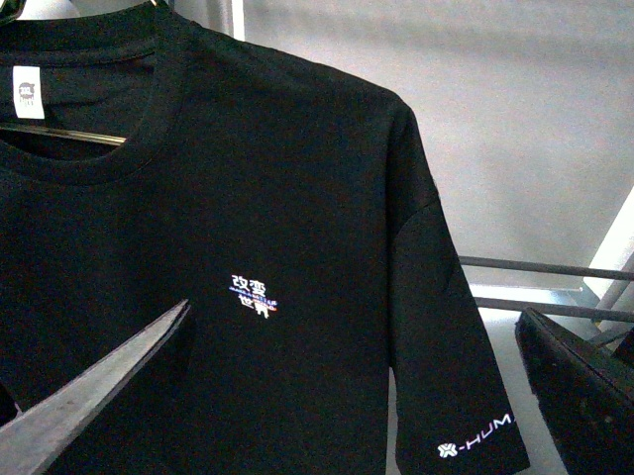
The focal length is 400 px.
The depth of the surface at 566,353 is 8 centimetres.
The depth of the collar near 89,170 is 27 centimetres.
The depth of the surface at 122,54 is 26 centimetres.
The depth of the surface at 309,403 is 35 centimetres.
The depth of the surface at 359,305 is 31 centimetres.
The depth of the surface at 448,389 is 32 centimetres.
